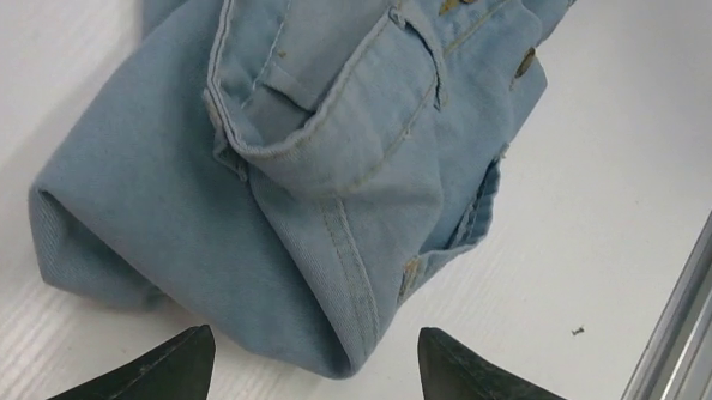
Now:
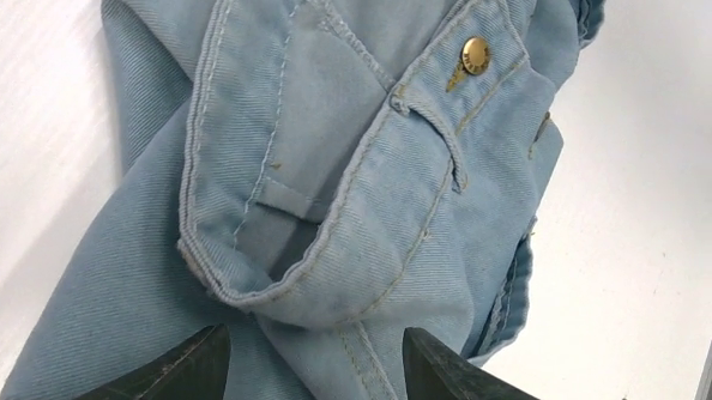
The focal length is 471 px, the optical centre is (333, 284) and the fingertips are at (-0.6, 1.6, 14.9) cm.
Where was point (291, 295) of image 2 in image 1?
[290, 157]
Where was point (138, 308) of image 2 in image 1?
[147, 143]
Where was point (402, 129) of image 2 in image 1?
[397, 39]
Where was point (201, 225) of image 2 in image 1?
[223, 84]
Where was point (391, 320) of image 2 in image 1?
[368, 204]
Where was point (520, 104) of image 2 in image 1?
[507, 36]
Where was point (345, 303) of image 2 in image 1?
[332, 177]
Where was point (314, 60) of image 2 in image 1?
out of view
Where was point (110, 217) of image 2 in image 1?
[130, 66]
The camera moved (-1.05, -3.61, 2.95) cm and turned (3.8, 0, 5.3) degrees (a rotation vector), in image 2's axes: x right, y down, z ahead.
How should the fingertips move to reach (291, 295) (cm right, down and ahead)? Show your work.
In image 1: (290, 157)
Lens distortion: small
Without the rotation = (290, 157) rotated by (-3.8, 0, -5.3) degrees = (281, 194)
Shift in y = 194 - 295 = -101 px
Pixels from centre = 194 - 284 = -90 px
Depth = (focal length * move down - pixels from centre * move ahead) / shift = (471 * (-3.61) - (-90) * 2.95) / (-101) = (-1700.31 - (-265.5)) / (-101) = -1434.81 / (-101) = 14.2 cm
Right of the camera = (x - centre x) * depth / focal length = (291 - 333) * 14.2 / 471 = -1.3 cm
Down from the camera = (y - centre y) * depth / focal length = (295 - 284) * 14.2 / 471 = 0.3 cm
Offset = (right, down, depth) - fingertips = (-1.3, 0.3, 14.2) - (-0.6, 1.6, 14.9) = (-0.7, -1.3, -0.7) cm
If I closed now, would that point be between the fingertips? maybe
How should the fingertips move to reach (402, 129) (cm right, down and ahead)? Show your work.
In image 1: (397, 39)
Lens distortion: small
Without the rotation = (397, 39) rotated by (-3.8, 0, -5.3) degrees = (374, 73)
Shift in y = 73 - 129 = -56 px
Pixels from centre = 73 - 284 = -211 px
Depth = (focal length * move down - pixels from centre * move ahead) / shift = (471 * (-3.61) - (-211) * 2.95) / (-56) = (-1700.31 - (-622.45)) / (-56) = -1077.86 / (-56) = 19.2 cm
Right of the camera = (x - centre x) * depth / focal length = (402 - 333) * 19.2 / 471 = 2.8 cm
Down from the camera = (y - centre y) * depth / focal length = (129 - 284) * 19.2 / 471 = -6.3 cm
Offset = (right, down, depth) - fingertips = (2.8, -6.3, 19.2) - (-0.6, 1.6, 14.9) = (3.4, -7.9, 4.3) cm
If I closed now, would that point be between the fingertips? no
